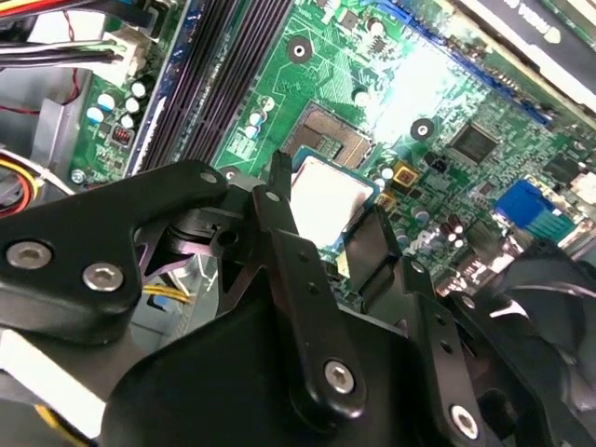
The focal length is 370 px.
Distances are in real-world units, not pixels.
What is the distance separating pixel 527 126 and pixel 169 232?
0.618ft

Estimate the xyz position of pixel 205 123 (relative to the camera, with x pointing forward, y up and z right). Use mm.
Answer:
(185, 49, -46)

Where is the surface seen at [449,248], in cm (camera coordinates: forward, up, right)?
(23.5, -1.7, 9.7)

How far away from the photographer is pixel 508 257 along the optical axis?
7.80 inches

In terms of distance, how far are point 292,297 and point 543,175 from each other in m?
0.198

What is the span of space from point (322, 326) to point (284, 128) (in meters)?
0.140

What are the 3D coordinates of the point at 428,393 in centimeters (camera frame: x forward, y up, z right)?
(7.1, -3.3, 2.5)

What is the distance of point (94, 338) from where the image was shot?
6.2 centimetres

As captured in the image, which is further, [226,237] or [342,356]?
[226,237]

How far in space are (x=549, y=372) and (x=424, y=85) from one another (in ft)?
0.449

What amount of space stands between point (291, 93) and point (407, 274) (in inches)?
4.40

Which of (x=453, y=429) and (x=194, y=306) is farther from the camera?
(x=194, y=306)

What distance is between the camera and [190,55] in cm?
16.8

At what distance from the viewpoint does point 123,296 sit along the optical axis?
0.063 meters

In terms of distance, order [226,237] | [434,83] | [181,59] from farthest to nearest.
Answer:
1. [434,83]
2. [181,59]
3. [226,237]

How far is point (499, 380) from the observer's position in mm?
96

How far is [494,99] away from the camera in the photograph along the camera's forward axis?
18.5 cm

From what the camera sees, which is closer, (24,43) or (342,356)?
(342,356)

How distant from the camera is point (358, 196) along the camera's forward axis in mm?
149

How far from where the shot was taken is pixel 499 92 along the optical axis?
0.178m

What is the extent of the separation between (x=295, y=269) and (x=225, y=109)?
0.125 m

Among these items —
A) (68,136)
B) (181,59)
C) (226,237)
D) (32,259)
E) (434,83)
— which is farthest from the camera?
(68,136)

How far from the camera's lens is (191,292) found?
9.26 inches
